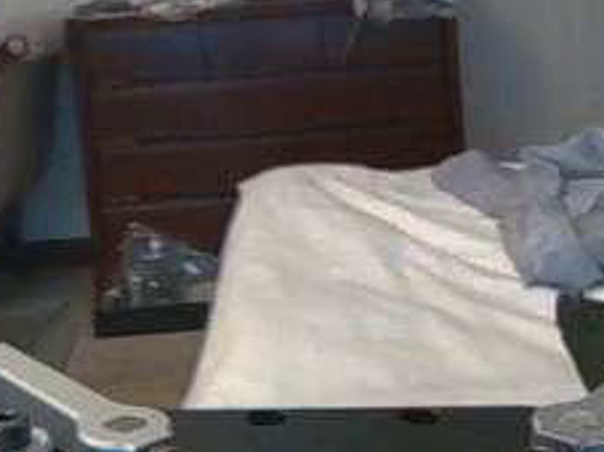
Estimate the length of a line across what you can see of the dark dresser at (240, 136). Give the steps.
Real span ~ 112.7 cm
Edges: (87, 156), (459, 108)
Span in the image = sqrt((459 - 87)**2 + (156 - 108)**2) = 375 px
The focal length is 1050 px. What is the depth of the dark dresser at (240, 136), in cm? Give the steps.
Depth = focal length * real span / span in the image = 1050 * 112.7 / 375 = 315.6 cm
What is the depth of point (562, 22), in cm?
362.1
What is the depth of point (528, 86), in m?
3.64
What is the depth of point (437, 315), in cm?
101.3
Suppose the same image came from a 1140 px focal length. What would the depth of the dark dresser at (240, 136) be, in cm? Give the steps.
Depth = focal length * real span / span in the image = 1140 * 112.7 / 375 = 342.6 cm
